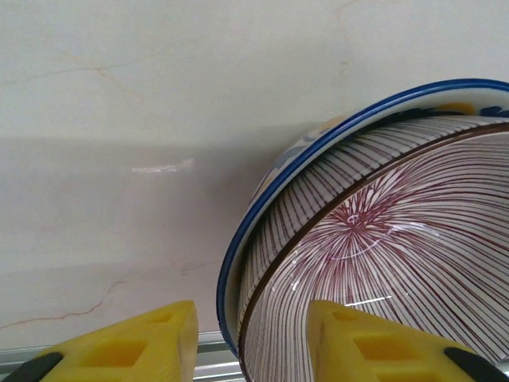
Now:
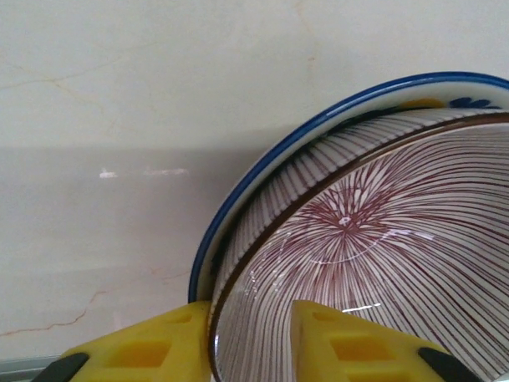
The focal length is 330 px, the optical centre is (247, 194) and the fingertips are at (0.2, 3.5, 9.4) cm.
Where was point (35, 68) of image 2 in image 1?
[83, 55]
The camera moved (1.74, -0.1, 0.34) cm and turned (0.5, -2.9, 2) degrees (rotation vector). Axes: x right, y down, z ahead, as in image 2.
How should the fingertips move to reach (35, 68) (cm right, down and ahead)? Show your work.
Match in image 1: (83, 55)
Lens distortion: small
Corrected for the turn = (83, 55) rotated by (-0.5, 2.9, -2) degrees = (99, 67)
Disparity in x = 99 - 35 = 64 px
Pixels from centre = 99 - 247 = -148 px
Depth = (focal length · move right - pixels from centre · move ahead) / disparity = (330 · 1.74 - (-148) · 0.34) / 64 = (574.2 - (-50.32)) / 64 = 624.52 / 64 = 9.8 cm
Right of the camera = (x - centre x) · depth / focal length = (35 - 247) · 9.8 / 330 = -6.3 cm
Down from the camera = (y - centre y) · depth / focal length = (68 - 194) · 9.8 / 330 = -3.7 cm
Offset = (right, down, depth) - fingertips = (-6.3, -3.7, 9.8) - (0.2, 3.5, 9.4) = (-6.5, -7.2, 0.4) cm
Would the fingertips close on that exact spot? no
